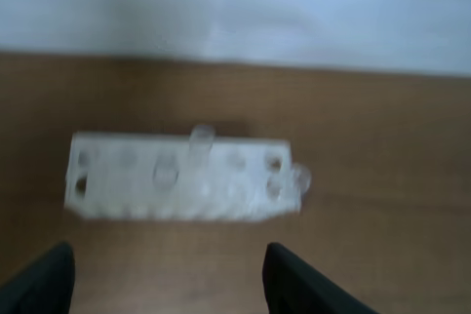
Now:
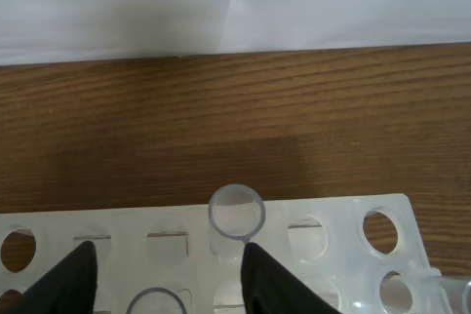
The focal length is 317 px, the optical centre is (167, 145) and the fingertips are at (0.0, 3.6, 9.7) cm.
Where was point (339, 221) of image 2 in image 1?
[254, 157]
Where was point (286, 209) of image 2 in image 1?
[228, 148]
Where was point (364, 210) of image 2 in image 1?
[267, 152]
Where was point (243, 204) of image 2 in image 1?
[205, 137]
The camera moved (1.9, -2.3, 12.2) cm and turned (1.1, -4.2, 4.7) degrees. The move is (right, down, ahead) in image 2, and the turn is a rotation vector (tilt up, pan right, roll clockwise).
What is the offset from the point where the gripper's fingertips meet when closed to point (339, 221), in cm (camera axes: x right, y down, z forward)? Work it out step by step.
Same point in image 1: (254, 157)
Lens distortion: small
Corrected for the turn = (254, 157) rotated by (-1.1, 4.2, -4.7) degrees = (281, 155)
Parallax in y = 155 − 221 = -66 px
Pixels from centre = 155 − 145 = 10 px
Depth = (focal length × move down − pixels from centre × move ahead) / parallax = (317 × (-2.3) − 10 × 12.2) / (-66) = (-729.1 − 122) / (-66) = -851.1 / (-66) = 12.9 cm
Right of the camera = (x − centre x) × depth / focal length = (339 − 167) × 12.9 / 317 = 7.0 cm
Down from the camera = (y − centre y) × depth / focal length = (221 − 145) × 12.9 / 317 = 3.1 cm
Offset = (right, down, depth) − fingertips = (7.0, 3.1, 12.9) − (0.0, 3.6, 9.7) = (7.0, -0.5, 3.2) cm
Would closing now pinch that exact spot? no
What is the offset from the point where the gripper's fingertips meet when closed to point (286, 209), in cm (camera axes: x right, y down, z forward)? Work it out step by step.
Same point in image 1: (228, 148)
Lens distortion: small
Corrected for the turn = (228, 148) rotated by (-1.1, 4.2, -4.7) degrees = (253, 148)
Parallax in y = 148 − 209 = -61 px
Pixels from centre = 148 − 145 = 3 px
Depth = (focal length × move down − pixels from centre × move ahead) / parallax = (317 × (-2.3) − 3 × 12.2) / (-61) = (-729.1 − 36.6) / (-61) = -765.7 / (-61) = 12.6 cm
Right of the camera = (x − centre x) × depth / focal length = (286 − 167) × 12.6 / 317 = 4.7 cm
Down from the camera = (y − centre y) × depth / focal length = (209 − 145) × 12.6 / 317 = 2.5 cm
Offset = (right, down, depth) − fingertips = (4.7, 2.5, 12.6) − (0.0, 3.6, 9.7) = (4.7, -1.1, 2.9) cm
Would closing now pinch that exact spot? no
